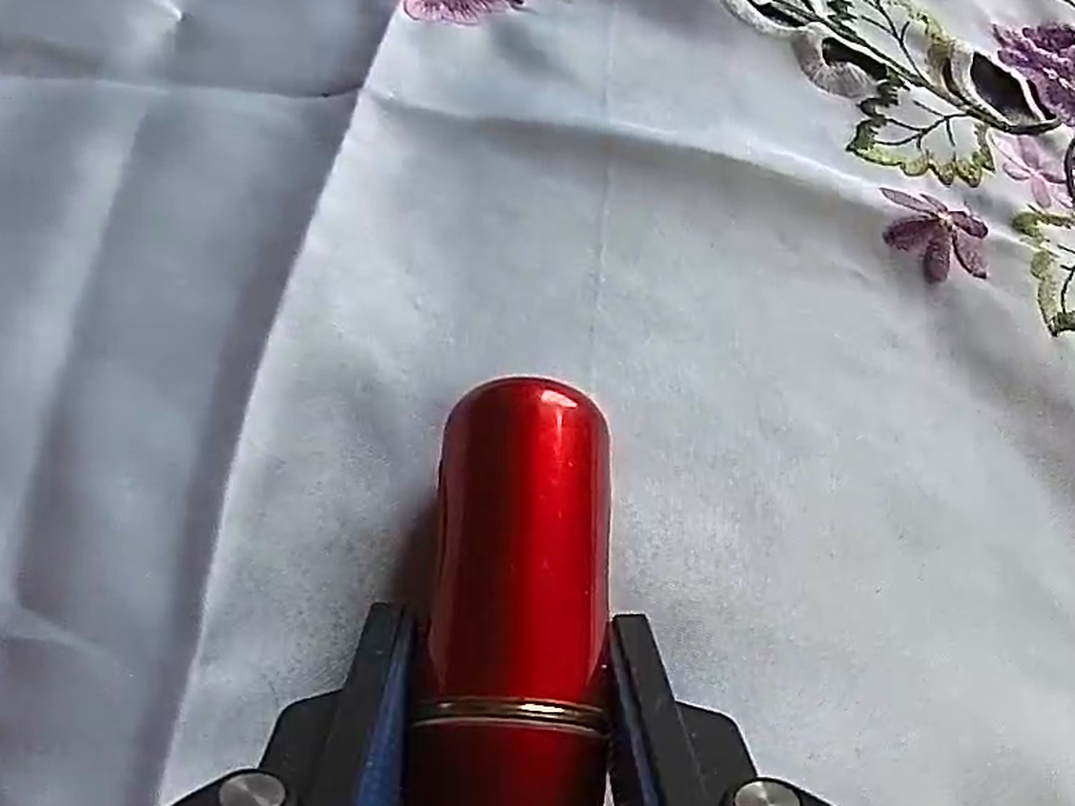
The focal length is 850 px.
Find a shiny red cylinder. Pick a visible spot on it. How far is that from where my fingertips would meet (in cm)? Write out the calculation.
Where the fingertips would meet: pixel (511, 650), depth ~ 12.9 cm
Shiny red cylinder: pixel (505, 762), depth ~ 9.7 cm
Ahead = object depth - fingertip depth = 9.7 - 12.9 = -3.2 cm
Right of the fingertips ~ -0.1 cm
Down from the fingertips ~ 0.5 cm
Straight-line distance = sqrt(ahead**2 + right**2 + down**2) = sqrt((-3.2)**2 + (-0.1)**2 + 0.5**2) = 3.2 cm
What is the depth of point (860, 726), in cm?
12.4
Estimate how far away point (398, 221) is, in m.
0.154
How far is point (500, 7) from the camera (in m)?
0.187
